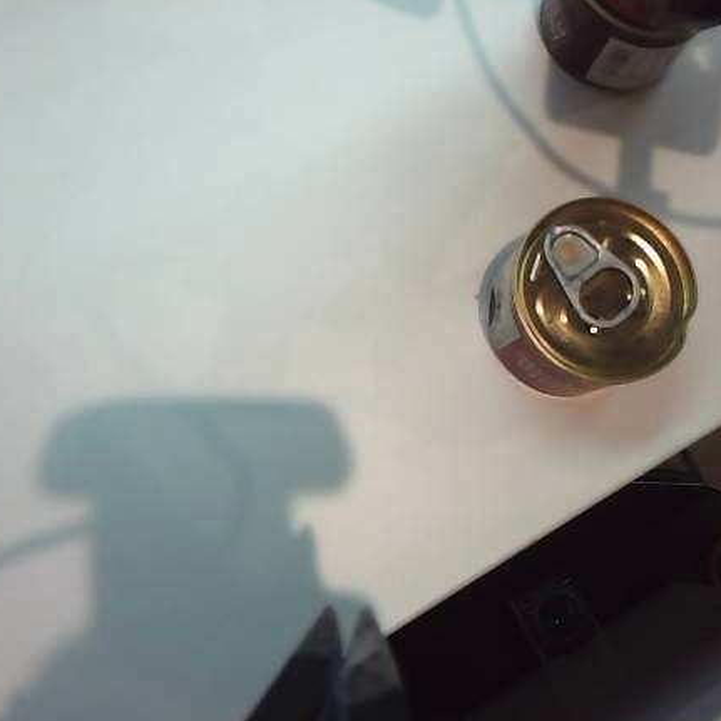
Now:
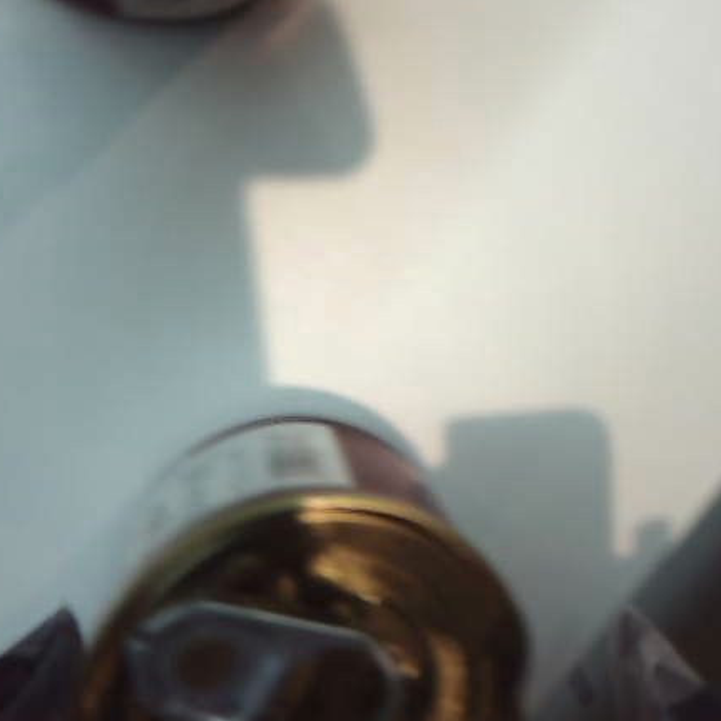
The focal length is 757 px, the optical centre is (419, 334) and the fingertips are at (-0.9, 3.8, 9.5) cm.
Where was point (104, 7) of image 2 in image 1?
[580, 73]
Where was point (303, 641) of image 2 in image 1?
[607, 260]
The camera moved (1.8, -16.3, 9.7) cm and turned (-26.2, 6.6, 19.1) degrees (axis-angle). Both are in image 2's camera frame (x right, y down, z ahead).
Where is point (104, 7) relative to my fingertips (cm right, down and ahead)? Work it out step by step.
In image 1: (580, 73)
Lens distortion: small
Corrected for the turn = (580, 73) rotated by (26.2, -6.6, -19.1) degrees = (335, -457)
Disparity in y = -457 - 7 = -464 px
Pixels from centre = -457 - 334 = -791 px
Depth = (focal length × move down - pixels from centre × move ahead) / disparity = (757 × (-16.3) - (-791) × 9.7) / (-464) = (-12339.1 - (-7672.7)) / (-464) = -4666.4 / (-464) = 10.1 cm
Right of the camera = (x - centre x) × depth / focal length = (104 - 419) × 10.1 / 757 = -4.2 cm
Down from the camera = (y - centre y) × depth / focal length = (7 - 334) × 10.1 / 757 = -4.4 cm
Offset = (right, down, depth) - fingertips = (-4.2, -4.4, 10.1) - (-0.9, 3.8, 9.5) = (-3.3, -8.2, 0.6) cm
Between the fingers? no
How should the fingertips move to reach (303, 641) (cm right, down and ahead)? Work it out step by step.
In image 1: (607, 260)
Lens distortion: small
Corrected for the turn = (607, 260) rotated by (26.2, -6.6, -19.1) degrees = (438, -179)
Disparity in y = -179 - 641 = -820 px
Pixels from centre = -179 - 334 = -513 px
Depth = (focal length × move down - pixels from centre × move ahead) / disparity = (757 × (-16.3) - (-513) × 9.7) / (-820) = (-12339.1 - (-4976.1)) / (-820) = -7363 / (-820) = 9.0 cm
Right of the camera = (x - centre x) × depth / focal length = (303 - 419) × 9.0 / 757 = -1.4 cm
Down from the camera = (y - centre y) × depth / focal length = (641 - 334) × 9.0 / 757 = 3.6 cm
Offset = (right, down, depth) - fingertips = (-1.4, 3.6, 9.0) - (-0.9, 3.8, 9.5) = (-0.5, -0.2, -0.5) cm
Between the fingers? yes
